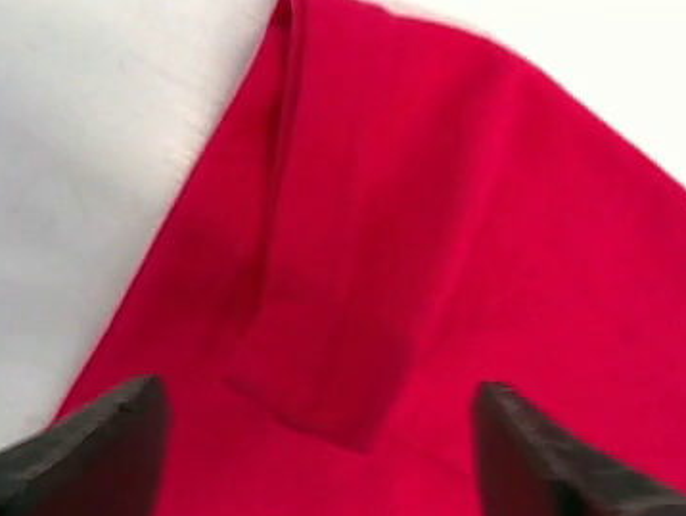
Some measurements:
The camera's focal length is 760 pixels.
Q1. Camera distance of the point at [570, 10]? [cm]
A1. about 21.0 cm

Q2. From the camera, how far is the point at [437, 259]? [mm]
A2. about 198 mm

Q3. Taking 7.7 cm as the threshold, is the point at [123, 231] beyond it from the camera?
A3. yes

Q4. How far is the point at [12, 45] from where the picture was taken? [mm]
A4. about 175 mm

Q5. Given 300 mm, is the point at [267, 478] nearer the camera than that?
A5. yes

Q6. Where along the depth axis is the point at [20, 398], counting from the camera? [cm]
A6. about 18.2 cm

